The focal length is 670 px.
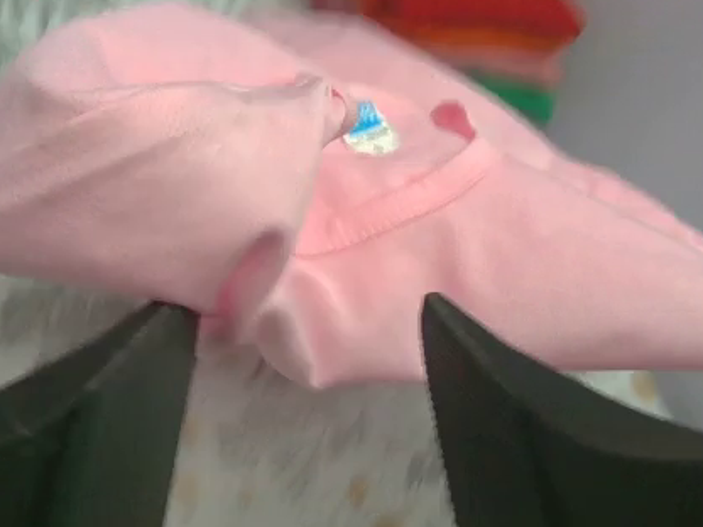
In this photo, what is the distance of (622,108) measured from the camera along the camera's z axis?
805mm

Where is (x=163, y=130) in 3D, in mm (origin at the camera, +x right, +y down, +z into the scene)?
(-43, -30, 147)

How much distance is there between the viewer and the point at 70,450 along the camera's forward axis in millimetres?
74

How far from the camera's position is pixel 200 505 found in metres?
0.390

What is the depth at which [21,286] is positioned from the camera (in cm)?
37.2

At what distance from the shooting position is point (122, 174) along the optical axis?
145 millimetres

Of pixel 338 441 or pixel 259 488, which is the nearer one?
pixel 259 488

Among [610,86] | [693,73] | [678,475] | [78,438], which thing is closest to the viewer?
[678,475]

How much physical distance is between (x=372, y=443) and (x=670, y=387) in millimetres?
438

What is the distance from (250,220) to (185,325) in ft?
0.103

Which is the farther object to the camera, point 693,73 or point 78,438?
point 693,73

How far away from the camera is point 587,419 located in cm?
8.0

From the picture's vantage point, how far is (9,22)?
0.431m

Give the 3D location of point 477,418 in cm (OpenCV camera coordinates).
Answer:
(1.8, 2.2, 10.0)

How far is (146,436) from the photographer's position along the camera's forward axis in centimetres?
10.8

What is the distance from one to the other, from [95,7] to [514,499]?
0.504 m

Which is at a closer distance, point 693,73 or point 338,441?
point 338,441

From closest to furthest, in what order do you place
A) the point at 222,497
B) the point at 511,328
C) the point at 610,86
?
the point at 511,328 → the point at 222,497 → the point at 610,86

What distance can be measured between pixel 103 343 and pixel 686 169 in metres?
0.789

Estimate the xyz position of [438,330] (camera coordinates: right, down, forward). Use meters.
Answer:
(0.016, 0.013, 0.129)

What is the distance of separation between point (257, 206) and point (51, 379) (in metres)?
0.074

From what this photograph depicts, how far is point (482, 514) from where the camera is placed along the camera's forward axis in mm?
99

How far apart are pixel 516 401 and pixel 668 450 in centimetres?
2.3
